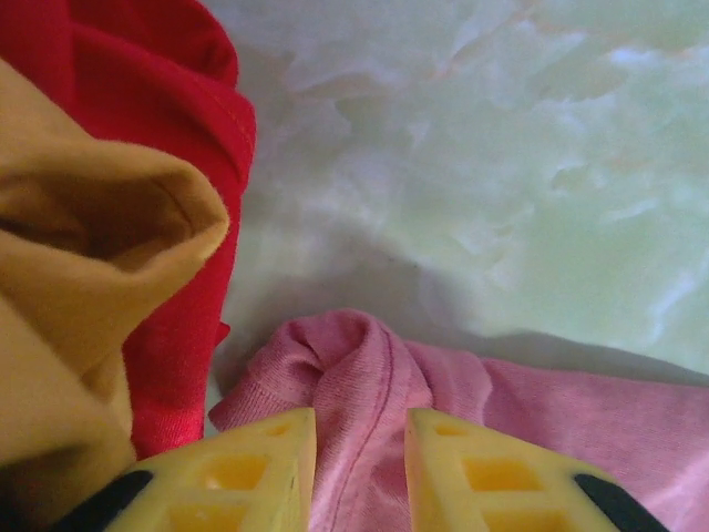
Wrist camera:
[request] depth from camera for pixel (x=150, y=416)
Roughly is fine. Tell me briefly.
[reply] Somewhere near 0.09 meters.
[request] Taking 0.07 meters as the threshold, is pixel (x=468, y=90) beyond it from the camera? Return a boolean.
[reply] true
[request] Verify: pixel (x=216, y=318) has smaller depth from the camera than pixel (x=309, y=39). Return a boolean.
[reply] true
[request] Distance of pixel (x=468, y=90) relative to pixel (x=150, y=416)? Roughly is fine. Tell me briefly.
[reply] Somewhere around 0.12 meters.
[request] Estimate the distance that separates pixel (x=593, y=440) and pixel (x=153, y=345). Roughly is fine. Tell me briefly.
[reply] Somewhere around 0.13 meters.
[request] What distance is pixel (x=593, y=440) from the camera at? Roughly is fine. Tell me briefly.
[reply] About 0.14 meters.
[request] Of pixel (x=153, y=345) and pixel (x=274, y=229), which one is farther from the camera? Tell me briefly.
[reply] Pixel (x=274, y=229), I'd say.
